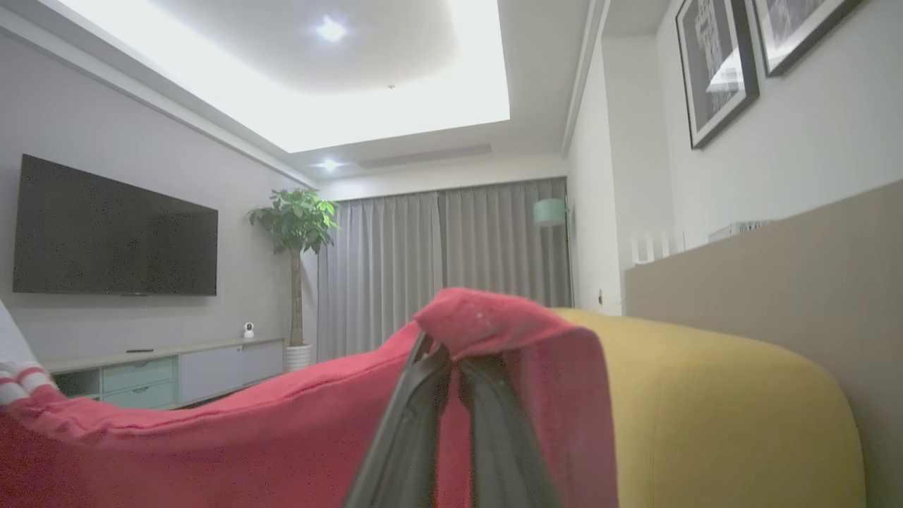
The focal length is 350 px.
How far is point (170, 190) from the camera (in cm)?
255.0
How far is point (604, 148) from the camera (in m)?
1.959
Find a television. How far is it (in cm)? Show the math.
Location: (114, 238)
Edges: (114, 294), (118, 181)
Size in pixels = sqrt((118 - 114)^2 + (294 - 181)^2) = 113 px
Physical size ≈ 72.2 cm
Distance = focal length * physical size / size in pixels = 350 * 72.2 / 113 = 223.6 cm
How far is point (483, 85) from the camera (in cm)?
267.0
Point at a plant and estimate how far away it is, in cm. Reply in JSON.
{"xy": [296, 221], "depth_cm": 340.1}
